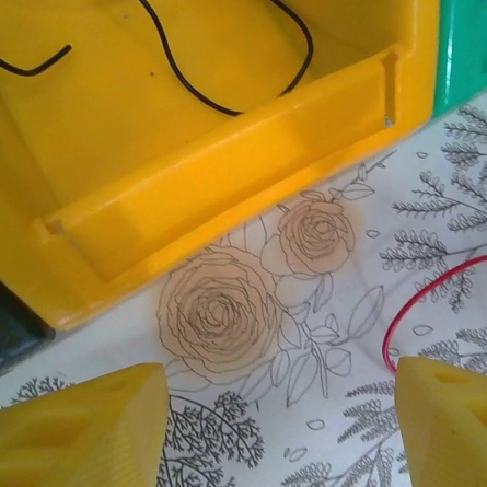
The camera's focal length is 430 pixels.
**Question:** So how far away from us is the yellow bin @ x=245, y=170 in this picture? Roughly is fine.
**Answer:** The yellow bin @ x=245, y=170 sits about 0.11 m away.

**Question:** To aim at the yellow bin @ x=245, y=170, where should the TCP go, across and up or down? Roughly is fine.
**Answer:** Approximately 0.01 m left and 0.04 m up.

